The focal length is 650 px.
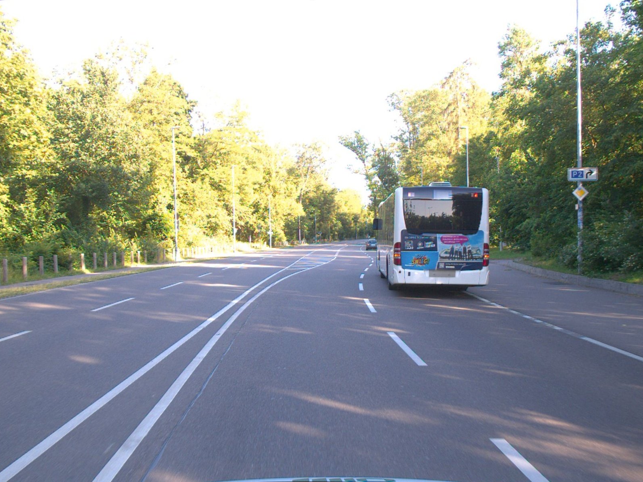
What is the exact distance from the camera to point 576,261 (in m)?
25.5

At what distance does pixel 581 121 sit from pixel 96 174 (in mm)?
27173

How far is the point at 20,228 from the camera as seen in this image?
35945 millimetres

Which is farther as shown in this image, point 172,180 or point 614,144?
point 172,180

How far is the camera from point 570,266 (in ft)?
84.9

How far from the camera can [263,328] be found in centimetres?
1136

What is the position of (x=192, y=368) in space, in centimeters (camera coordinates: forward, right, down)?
(787, -157, 147)

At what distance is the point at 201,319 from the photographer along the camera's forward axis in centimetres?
1259

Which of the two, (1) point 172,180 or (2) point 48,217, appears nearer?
(2) point 48,217

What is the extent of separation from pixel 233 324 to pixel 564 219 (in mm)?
19778

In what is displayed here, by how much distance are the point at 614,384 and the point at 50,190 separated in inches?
1493

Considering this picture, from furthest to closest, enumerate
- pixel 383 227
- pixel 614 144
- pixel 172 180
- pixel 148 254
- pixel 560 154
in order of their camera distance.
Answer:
1. pixel 172 180
2. pixel 148 254
3. pixel 560 154
4. pixel 614 144
5. pixel 383 227

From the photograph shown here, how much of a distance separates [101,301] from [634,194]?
20859 millimetres

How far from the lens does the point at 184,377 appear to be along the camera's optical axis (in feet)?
24.0

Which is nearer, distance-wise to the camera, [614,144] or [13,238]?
[614,144]

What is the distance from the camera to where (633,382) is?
741 cm

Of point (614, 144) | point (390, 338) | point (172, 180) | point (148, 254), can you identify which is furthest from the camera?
point (172, 180)

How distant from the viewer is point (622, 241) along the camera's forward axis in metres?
21.0

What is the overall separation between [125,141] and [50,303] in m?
23.8

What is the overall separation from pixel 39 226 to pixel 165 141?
96.2 feet

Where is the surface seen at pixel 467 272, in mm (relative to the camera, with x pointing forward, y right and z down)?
(16498, 3690, 747)

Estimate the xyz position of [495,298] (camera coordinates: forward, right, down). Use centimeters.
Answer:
(1768, 470, 148)

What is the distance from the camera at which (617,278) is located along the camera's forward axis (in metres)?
21.3
